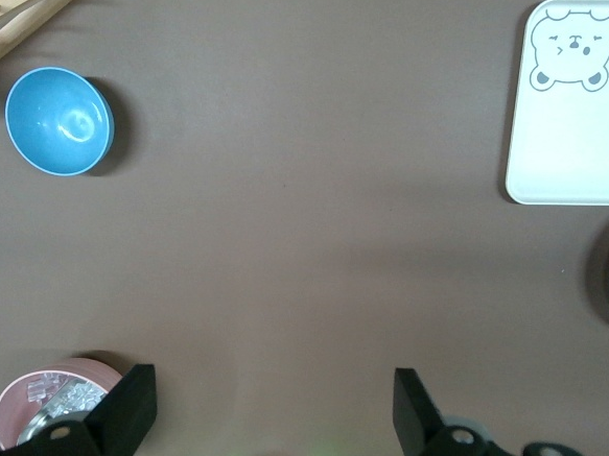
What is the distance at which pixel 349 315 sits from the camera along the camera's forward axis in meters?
0.624

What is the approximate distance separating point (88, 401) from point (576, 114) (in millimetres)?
812

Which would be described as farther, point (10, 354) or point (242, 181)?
point (10, 354)

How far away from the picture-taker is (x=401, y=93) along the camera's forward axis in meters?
0.555

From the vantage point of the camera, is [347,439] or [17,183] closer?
[17,183]

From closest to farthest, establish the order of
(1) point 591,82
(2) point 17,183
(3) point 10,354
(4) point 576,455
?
1. (4) point 576,455
2. (1) point 591,82
3. (2) point 17,183
4. (3) point 10,354

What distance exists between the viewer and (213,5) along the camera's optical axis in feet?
1.749

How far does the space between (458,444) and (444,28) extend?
55.9 centimetres

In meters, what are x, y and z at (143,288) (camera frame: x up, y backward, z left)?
(-0.093, -0.617, 0.247)

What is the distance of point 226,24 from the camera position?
53.8 cm

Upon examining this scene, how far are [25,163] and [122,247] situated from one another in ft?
0.594

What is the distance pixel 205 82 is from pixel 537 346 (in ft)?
2.097

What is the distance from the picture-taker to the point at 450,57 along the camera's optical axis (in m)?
0.545

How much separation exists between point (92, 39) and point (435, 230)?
0.545 m

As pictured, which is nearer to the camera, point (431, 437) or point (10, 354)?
point (431, 437)

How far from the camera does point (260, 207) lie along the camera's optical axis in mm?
589

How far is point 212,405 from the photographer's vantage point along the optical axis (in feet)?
2.162

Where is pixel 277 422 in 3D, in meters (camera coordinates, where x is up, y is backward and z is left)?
(-0.323, -0.664, 0.045)

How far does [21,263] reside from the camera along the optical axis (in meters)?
0.610

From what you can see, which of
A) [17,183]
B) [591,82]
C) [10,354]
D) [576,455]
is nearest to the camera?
[576,455]

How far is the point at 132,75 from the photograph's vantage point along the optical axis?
1.812ft

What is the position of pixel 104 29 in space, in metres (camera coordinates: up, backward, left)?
(0.266, -0.540, 0.267)

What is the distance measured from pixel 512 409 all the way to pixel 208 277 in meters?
0.538
